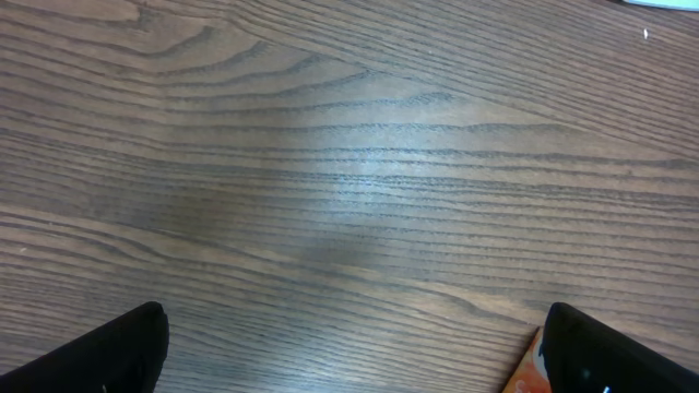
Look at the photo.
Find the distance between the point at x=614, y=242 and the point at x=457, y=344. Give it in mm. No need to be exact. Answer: 131 mm
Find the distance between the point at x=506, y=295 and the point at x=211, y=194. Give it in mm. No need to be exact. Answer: 198 mm
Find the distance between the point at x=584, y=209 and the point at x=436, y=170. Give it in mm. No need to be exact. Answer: 109 mm
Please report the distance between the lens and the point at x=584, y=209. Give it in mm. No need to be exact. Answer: 239 mm
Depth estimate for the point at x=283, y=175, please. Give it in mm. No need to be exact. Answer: 210 mm
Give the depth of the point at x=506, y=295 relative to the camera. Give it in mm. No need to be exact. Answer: 235 mm
